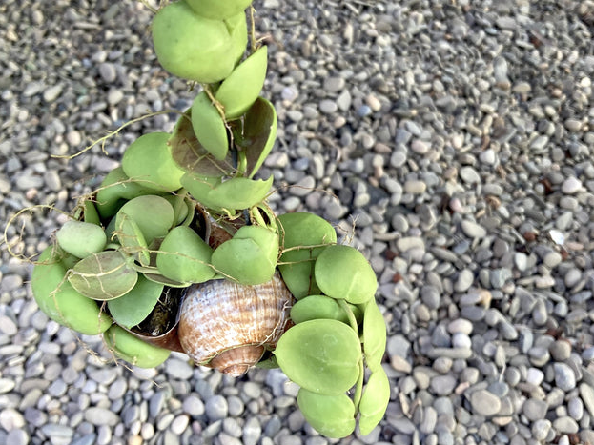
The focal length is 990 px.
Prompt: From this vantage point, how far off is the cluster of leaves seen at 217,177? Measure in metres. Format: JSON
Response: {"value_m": 0.502}

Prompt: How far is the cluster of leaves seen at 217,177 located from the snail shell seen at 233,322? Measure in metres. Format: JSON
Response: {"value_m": 0.092}

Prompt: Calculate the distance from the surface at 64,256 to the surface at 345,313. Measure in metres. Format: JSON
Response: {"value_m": 0.163}

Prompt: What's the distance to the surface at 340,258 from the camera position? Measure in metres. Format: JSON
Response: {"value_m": 0.540}

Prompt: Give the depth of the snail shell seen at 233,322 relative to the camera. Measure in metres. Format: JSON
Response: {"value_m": 0.544}

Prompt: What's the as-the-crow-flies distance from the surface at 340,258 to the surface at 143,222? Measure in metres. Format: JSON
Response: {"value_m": 0.113}

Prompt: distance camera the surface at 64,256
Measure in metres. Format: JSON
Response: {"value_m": 0.563}

